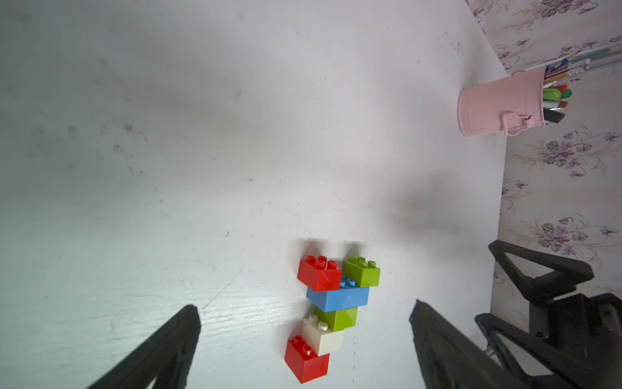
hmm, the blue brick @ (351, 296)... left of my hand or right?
right

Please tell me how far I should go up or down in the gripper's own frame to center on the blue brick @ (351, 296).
down: 10.3 cm

